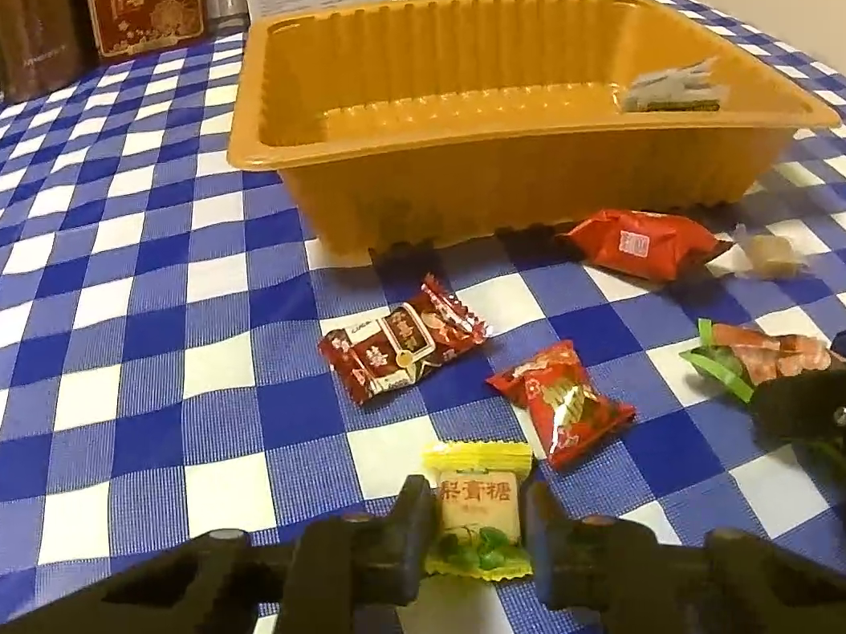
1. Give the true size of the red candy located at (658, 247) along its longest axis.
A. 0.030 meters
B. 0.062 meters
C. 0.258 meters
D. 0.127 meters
B. 0.062 meters
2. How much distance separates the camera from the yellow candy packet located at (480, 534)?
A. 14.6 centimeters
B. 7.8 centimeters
A. 14.6 centimeters
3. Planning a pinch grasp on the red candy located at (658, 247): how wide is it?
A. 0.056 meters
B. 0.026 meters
B. 0.026 meters
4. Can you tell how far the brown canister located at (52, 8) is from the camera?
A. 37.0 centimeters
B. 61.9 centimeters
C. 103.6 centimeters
A. 37.0 centimeters
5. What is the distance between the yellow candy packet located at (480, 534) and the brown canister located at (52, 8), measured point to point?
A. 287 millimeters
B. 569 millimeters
B. 569 millimeters
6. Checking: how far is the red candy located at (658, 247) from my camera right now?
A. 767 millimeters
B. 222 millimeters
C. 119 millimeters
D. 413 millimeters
B. 222 millimeters
